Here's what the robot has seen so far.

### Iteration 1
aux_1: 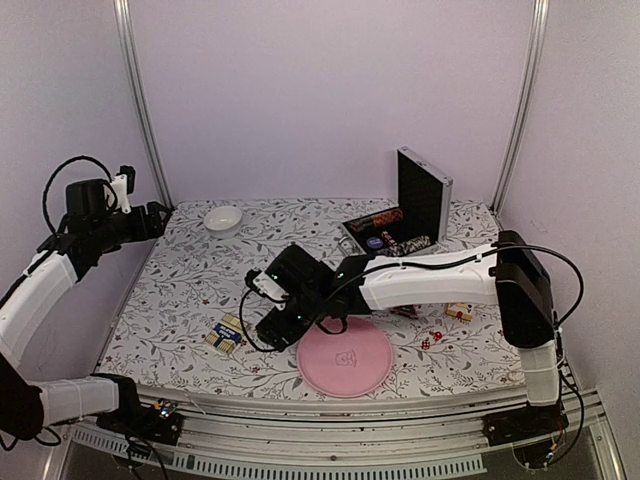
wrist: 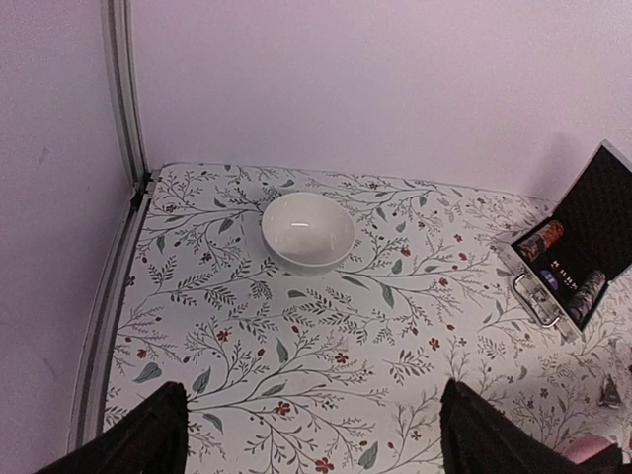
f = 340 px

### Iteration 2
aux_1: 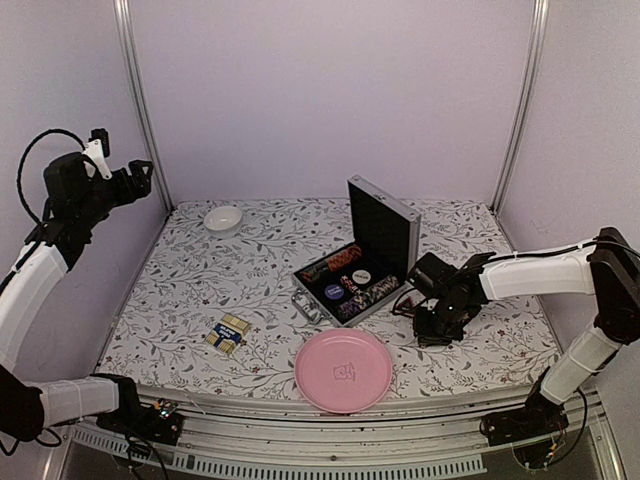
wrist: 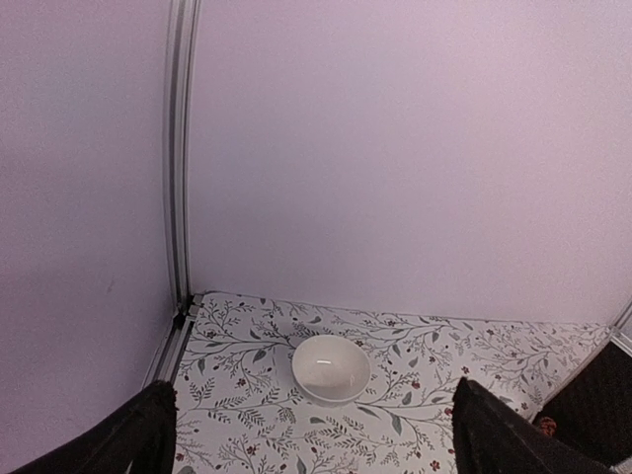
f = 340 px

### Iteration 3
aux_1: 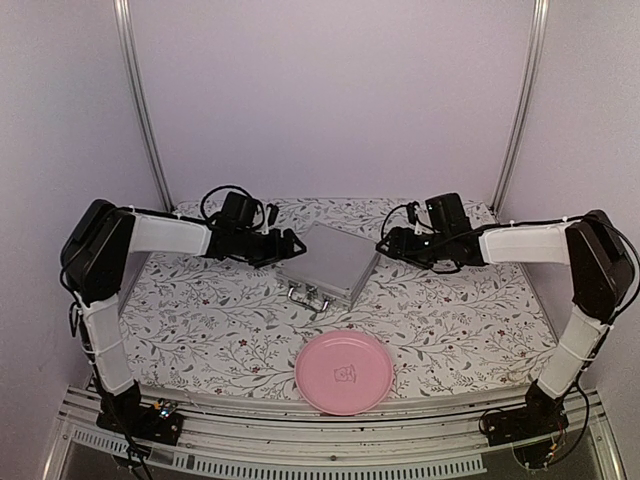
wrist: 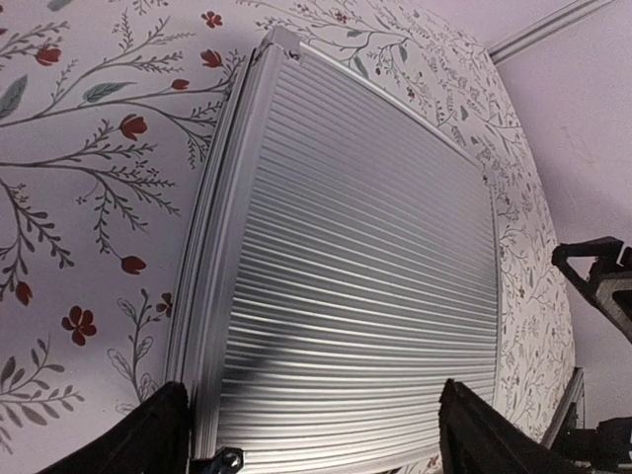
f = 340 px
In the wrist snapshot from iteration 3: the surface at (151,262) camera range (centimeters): 15.1
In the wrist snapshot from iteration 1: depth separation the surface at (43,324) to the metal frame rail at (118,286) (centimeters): 11.7
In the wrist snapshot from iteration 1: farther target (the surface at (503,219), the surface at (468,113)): surface at (503,219)
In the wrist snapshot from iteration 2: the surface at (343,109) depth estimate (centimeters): 46.0
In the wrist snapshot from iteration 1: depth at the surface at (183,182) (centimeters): 51.1
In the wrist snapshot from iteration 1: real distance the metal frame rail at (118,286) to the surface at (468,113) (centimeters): 59.9
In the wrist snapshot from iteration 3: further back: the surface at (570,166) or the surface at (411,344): surface at (570,166)
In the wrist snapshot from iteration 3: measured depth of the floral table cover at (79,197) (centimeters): 13.6
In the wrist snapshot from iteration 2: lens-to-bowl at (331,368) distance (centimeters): 49.1
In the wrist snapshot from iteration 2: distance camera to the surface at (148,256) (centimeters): 47.4
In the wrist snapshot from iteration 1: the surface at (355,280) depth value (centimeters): 44.5
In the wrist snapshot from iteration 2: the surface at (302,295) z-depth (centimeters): 63.7
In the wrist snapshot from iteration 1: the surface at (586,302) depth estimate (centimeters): 43.6
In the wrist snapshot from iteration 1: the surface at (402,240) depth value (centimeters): 51.1
